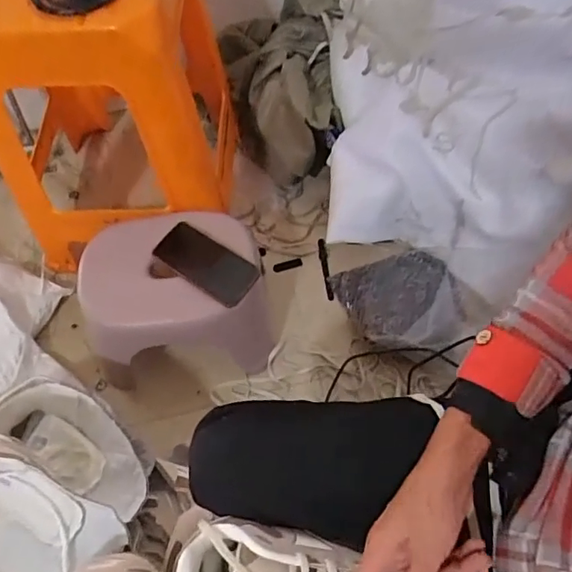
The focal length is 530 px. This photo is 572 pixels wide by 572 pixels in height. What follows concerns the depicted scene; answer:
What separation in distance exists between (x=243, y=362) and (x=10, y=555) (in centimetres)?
46.0

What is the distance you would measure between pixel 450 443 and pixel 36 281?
2.748 feet

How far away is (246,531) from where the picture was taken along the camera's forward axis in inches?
16.72

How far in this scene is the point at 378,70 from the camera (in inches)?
42.97

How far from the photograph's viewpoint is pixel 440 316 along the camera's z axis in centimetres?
91.0

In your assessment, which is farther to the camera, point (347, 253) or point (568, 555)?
point (347, 253)

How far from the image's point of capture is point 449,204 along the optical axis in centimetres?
96.4

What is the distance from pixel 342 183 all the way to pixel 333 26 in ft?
1.244

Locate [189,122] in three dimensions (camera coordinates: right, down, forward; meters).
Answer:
(-0.145, -0.242, 0.792)

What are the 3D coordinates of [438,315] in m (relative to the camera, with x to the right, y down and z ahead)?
(0.261, 0.052, 0.915)

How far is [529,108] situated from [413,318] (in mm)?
382

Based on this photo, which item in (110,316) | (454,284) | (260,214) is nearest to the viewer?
(110,316)

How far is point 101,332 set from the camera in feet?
2.537

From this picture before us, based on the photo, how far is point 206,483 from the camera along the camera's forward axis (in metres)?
0.481

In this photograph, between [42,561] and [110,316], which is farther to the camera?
[110,316]

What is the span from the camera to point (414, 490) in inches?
15.39

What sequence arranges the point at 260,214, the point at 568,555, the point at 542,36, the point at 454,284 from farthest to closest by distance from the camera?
the point at 260,214 → the point at 454,284 → the point at 542,36 → the point at 568,555

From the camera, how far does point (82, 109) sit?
3.896 feet

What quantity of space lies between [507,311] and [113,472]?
0.519 metres

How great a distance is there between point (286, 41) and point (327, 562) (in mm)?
954

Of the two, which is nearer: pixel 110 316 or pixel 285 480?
pixel 285 480

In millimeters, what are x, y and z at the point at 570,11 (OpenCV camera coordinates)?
(408, -393, 799)

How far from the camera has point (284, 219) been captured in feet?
3.602
